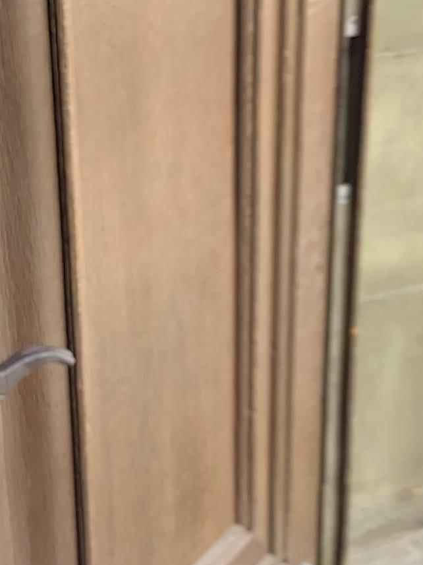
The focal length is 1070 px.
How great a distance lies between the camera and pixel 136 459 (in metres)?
1.39

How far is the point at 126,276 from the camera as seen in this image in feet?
4.25

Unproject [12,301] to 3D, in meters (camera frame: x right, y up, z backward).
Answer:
(-0.21, -0.02, -1.13)

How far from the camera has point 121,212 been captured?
126 centimetres

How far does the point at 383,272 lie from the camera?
2278 mm

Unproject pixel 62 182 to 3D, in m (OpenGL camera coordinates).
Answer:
(-0.16, 0.10, -1.12)

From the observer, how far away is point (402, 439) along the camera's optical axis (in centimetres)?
249

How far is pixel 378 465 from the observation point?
2.47 meters

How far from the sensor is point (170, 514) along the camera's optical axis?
4.96 feet

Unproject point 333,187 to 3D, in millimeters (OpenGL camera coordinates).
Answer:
(209, 162, -1873)

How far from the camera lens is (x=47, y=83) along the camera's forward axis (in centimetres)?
107

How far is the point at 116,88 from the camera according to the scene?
1.21m
